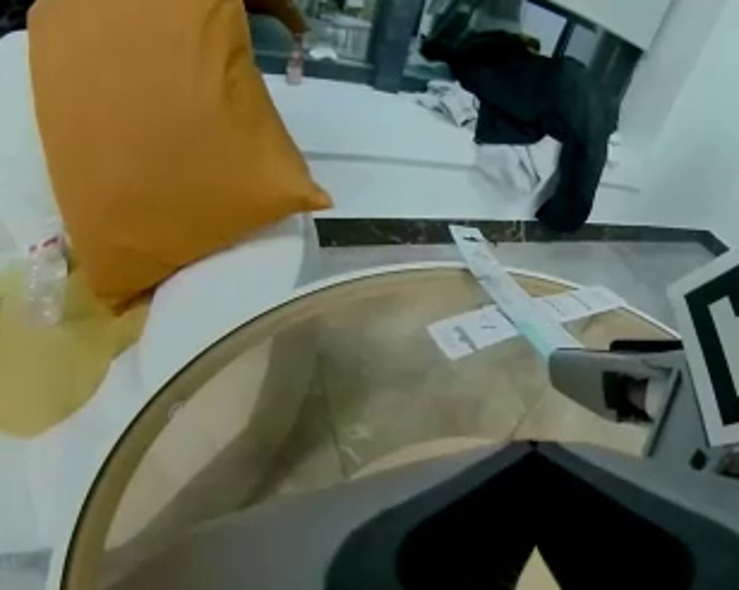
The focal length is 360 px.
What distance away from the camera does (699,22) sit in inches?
26.08

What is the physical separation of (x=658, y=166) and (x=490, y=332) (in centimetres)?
132.0

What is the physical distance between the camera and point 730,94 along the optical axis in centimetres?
76.6

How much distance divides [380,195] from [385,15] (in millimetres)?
499

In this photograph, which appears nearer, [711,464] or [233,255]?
[711,464]

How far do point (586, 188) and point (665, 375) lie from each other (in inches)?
42.04

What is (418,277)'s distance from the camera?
1.171ft

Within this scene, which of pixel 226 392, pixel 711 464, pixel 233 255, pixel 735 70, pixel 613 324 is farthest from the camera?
pixel 735 70

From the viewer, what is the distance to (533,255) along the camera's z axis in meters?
1.185

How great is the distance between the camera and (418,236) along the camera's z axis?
3.696 ft

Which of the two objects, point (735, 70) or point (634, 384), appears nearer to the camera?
point (634, 384)

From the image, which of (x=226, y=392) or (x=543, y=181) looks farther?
(x=543, y=181)

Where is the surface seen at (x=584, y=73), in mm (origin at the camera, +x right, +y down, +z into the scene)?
(579, -673, 826)

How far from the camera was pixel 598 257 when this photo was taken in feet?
4.017

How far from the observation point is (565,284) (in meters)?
0.359

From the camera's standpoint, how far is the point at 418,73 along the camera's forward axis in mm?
1068

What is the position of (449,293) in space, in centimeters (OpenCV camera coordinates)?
(7.5, -0.1, 34.8)

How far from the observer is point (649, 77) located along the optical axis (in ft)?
2.968

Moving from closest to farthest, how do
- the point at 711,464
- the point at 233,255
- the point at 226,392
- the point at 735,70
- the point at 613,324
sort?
1. the point at 711,464
2. the point at 226,392
3. the point at 613,324
4. the point at 233,255
5. the point at 735,70

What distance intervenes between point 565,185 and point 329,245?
0.731m

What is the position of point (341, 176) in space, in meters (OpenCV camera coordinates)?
(-0.080, -0.296, 0.938)

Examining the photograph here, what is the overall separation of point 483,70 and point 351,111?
386 millimetres

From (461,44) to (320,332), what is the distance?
138.2 cm
